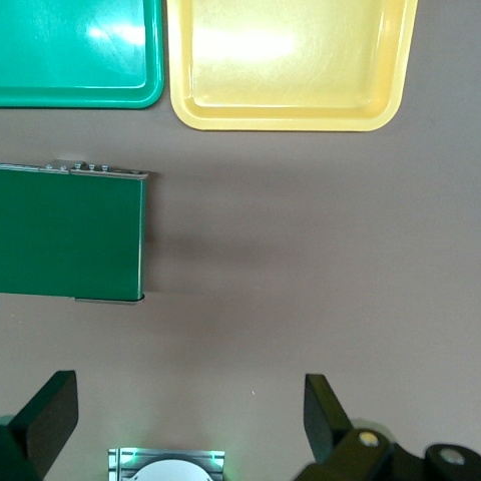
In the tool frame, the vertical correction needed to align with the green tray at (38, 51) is 241 millimeters up.
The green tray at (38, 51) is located 429 millimeters from the end effector's fingertips.
